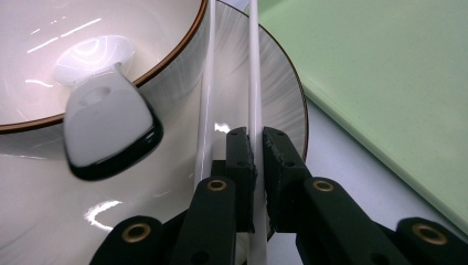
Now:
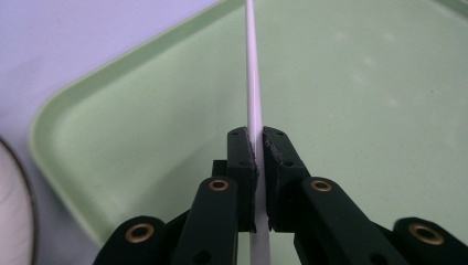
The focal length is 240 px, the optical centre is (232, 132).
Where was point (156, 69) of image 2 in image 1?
out of view
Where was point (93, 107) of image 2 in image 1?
[273, 16]
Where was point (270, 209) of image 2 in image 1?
on the gripper
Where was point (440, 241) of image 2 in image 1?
on the gripper
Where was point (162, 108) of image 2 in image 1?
[329, 19]
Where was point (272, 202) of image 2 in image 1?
on the gripper
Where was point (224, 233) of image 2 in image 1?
on the gripper
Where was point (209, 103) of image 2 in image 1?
[367, 17]
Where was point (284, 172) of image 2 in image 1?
on the gripper
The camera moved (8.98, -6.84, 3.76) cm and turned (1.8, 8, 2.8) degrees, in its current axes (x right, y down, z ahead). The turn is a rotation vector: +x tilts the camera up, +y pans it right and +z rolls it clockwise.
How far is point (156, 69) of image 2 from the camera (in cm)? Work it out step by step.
Same point in image 1: out of view, so can't triangulate
Depth by eye ≈ 17.0 cm
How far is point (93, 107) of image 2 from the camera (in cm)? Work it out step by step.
Same point in image 1: (273, 16)
Lens distortion: small
Without the rotation = (273, 16) rotated by (-1.8, -8, -2.8) degrees = (233, 26)
Parallax in x = 233 - 93 = 140 px
Pixels from centre = 233 - 232 = 1 px
Depth = (focal length * move right - pixels from centre * move ahead) / parallax = (240 * 8.98 - 1 * 3.76) / 140 = (2155.2 - 3.76) / 140 = 2151.44 / 140 = 15.4 cm
